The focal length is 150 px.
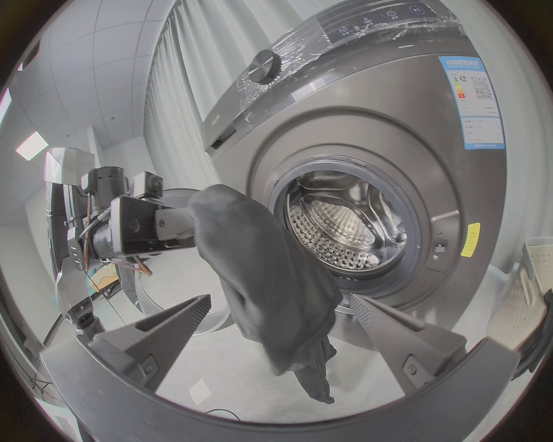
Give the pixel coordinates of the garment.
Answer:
(259, 264)

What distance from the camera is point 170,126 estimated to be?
139.3 centimetres

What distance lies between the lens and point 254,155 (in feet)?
0.976

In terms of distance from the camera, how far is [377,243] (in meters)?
0.514

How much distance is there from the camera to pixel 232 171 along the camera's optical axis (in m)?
0.368

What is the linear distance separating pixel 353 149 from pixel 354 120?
40 mm

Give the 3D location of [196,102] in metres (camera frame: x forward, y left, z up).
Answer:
(0.894, 0.627, 0.923)

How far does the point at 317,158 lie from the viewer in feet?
0.733

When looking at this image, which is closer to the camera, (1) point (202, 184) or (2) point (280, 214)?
(2) point (280, 214)

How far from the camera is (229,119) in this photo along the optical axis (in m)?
0.272

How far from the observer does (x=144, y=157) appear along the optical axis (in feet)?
9.082

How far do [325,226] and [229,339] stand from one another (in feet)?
2.360

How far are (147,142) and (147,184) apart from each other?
4.334 meters

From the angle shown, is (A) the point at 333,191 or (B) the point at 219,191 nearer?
(B) the point at 219,191

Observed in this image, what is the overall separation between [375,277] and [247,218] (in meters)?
0.369

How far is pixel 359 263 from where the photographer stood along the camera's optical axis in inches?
20.14

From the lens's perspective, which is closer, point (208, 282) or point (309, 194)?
point (208, 282)

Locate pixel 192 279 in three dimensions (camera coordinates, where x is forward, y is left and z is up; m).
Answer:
(0.371, 0.237, -0.166)
